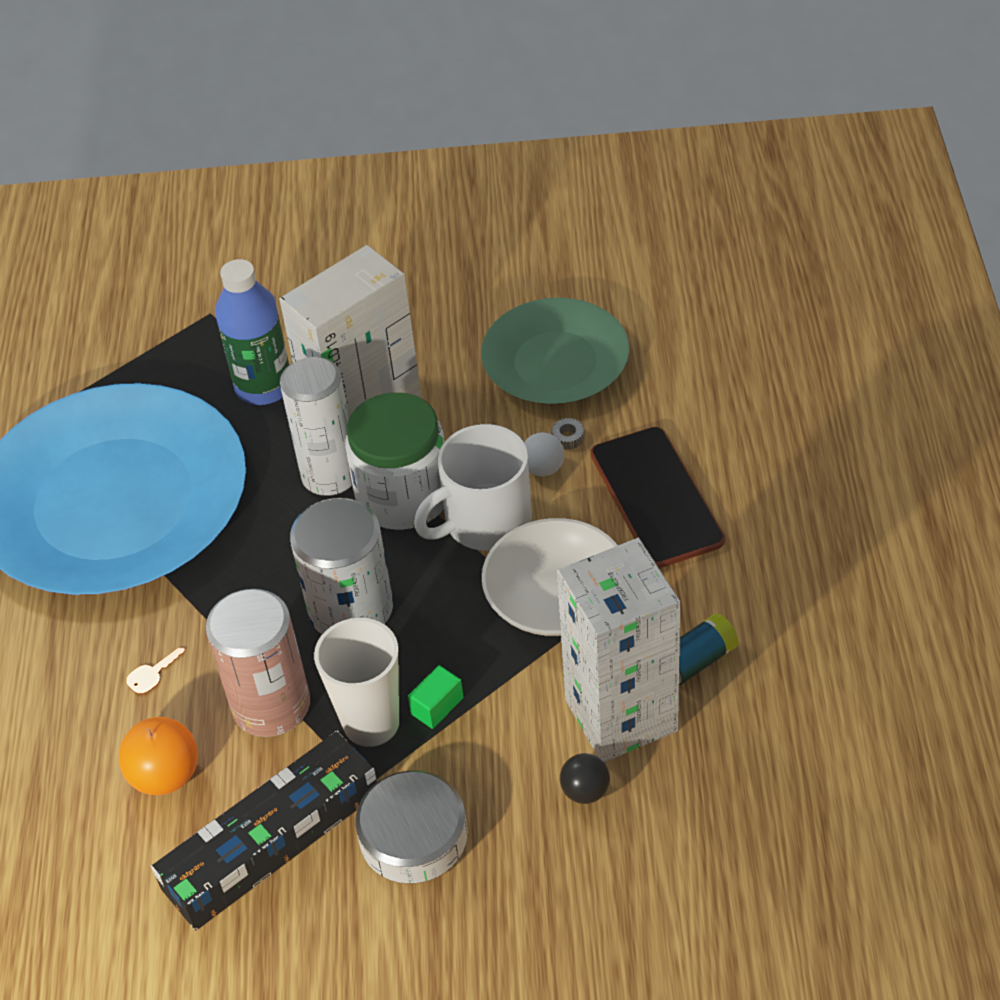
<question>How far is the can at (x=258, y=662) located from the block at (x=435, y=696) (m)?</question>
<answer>0.15</answer>
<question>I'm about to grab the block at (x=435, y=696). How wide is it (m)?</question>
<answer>0.05</answer>
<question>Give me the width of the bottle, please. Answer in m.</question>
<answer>0.06</answer>
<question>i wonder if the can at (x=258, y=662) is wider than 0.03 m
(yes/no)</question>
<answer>yes</answer>
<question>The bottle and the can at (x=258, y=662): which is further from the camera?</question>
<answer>bottle</answer>
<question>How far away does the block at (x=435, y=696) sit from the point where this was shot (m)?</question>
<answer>1.50</answer>
